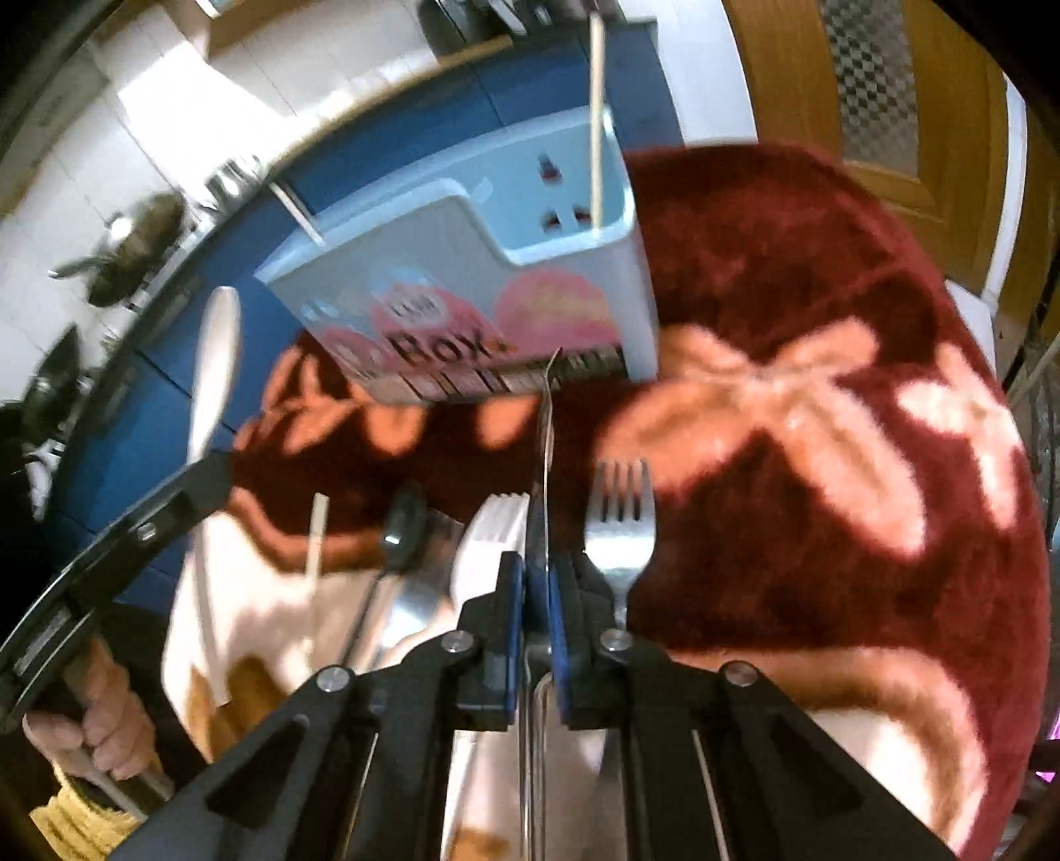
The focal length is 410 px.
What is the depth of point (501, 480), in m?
0.179
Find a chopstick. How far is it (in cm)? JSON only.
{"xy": [594, 136], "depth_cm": 12.7}
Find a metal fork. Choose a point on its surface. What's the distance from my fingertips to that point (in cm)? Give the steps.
Where the fingertips would meet: at (534, 571), depth ≈ 12.9 cm
Metal fork: at (620, 521), depth ≈ 14.1 cm
Forward = object depth − fingertip depth = 14.1 − 12.9 = 1.2 cm
Right of the fingertips ≈ 3.1 cm
Down from the fingertips ≈ -1.4 cm
Total distance = √(forward² + right² + down²) = √(1.2² + 3.1² + (-1.4)²) = 3.6 cm
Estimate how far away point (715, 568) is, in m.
0.125
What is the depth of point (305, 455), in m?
0.255
